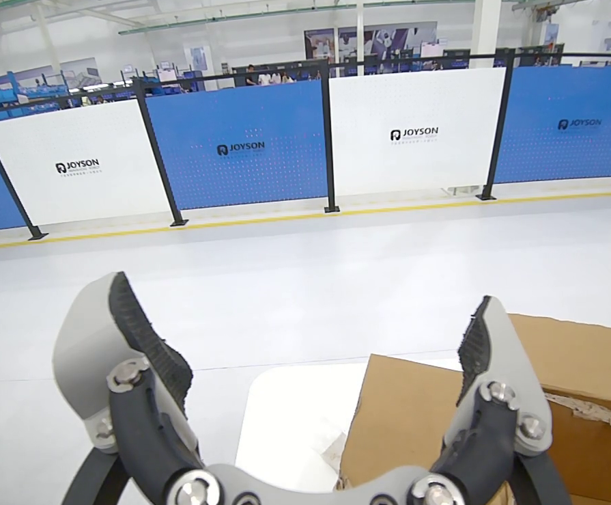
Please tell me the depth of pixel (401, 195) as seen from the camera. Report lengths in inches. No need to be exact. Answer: Approx. 118 in
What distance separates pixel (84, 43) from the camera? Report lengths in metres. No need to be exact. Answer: Approx. 7.84 m
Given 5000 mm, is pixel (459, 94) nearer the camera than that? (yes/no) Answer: Yes
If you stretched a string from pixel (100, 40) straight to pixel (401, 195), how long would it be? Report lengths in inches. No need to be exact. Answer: Approx. 343 in
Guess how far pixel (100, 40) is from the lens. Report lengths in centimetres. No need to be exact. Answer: Approx. 785 cm
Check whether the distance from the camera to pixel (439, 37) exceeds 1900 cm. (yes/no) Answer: No
